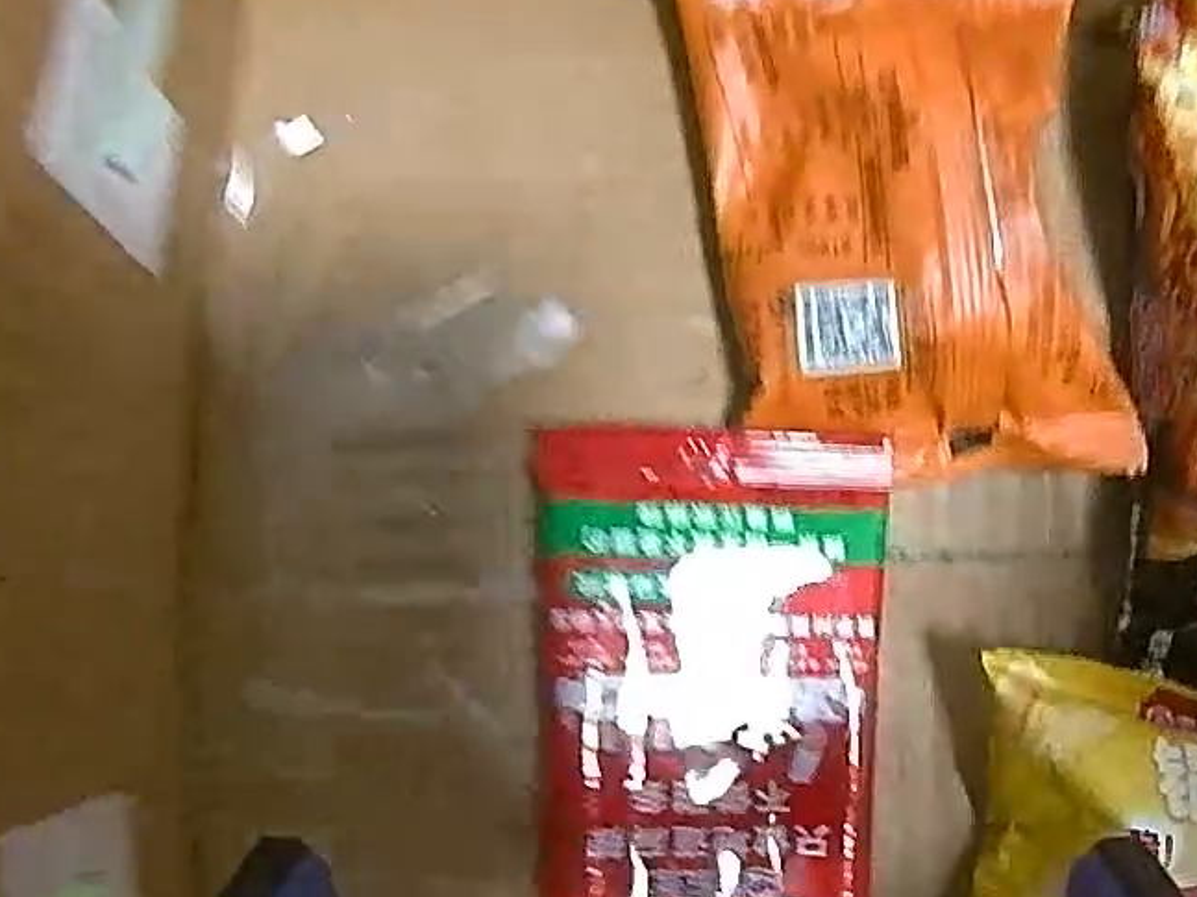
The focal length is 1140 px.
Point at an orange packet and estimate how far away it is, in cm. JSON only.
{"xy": [876, 84], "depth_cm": 19.0}
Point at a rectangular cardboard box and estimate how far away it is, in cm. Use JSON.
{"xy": [178, 533], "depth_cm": 18.3}
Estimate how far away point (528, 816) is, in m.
0.19
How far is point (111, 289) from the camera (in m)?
0.15
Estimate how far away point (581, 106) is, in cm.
20.5
